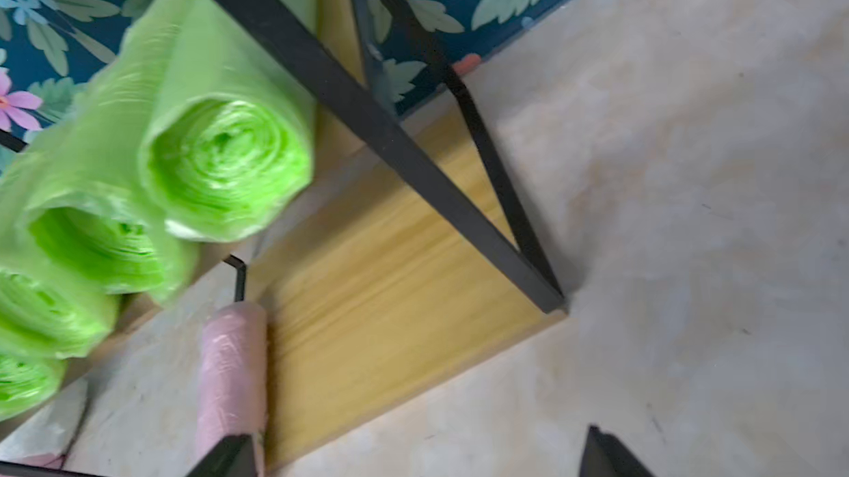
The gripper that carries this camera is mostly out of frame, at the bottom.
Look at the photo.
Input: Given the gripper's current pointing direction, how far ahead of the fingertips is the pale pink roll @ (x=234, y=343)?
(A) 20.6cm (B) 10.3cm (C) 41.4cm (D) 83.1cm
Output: (A) 20.6cm
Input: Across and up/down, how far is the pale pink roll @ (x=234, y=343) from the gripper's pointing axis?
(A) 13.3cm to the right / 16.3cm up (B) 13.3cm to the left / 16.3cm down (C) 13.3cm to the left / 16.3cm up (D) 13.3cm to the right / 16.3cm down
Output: (B) 13.3cm to the left / 16.3cm down
